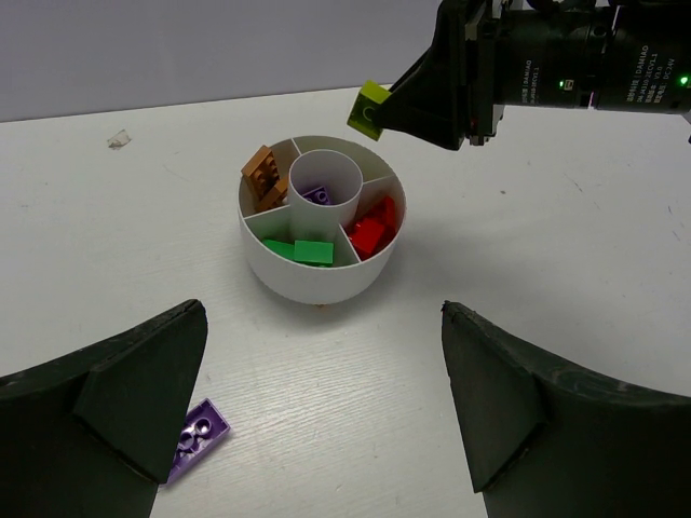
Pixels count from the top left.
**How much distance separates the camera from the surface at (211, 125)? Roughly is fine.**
About 53 centimetres.

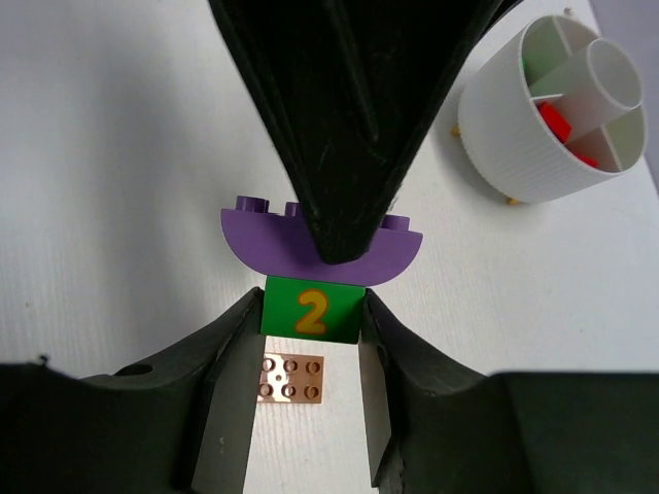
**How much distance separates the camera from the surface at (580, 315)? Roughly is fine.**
About 40 centimetres.

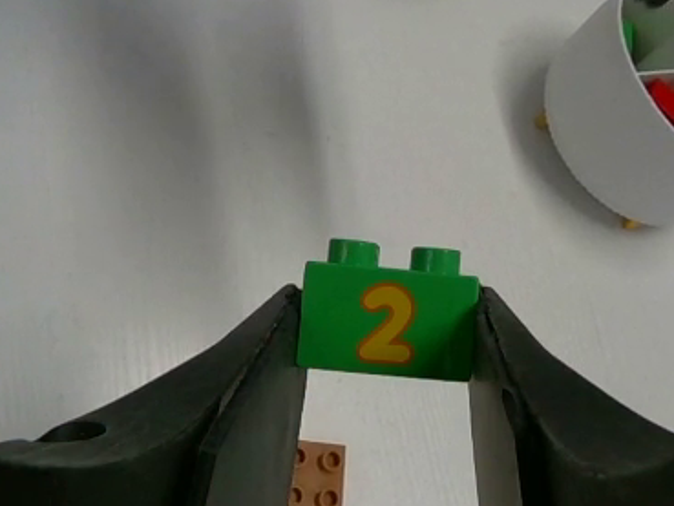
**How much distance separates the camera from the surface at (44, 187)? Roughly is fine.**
About 33 centimetres.

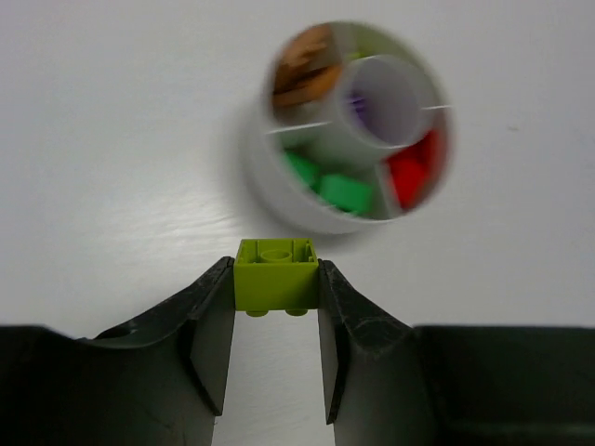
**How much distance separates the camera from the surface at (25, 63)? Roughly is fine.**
About 28 centimetres.

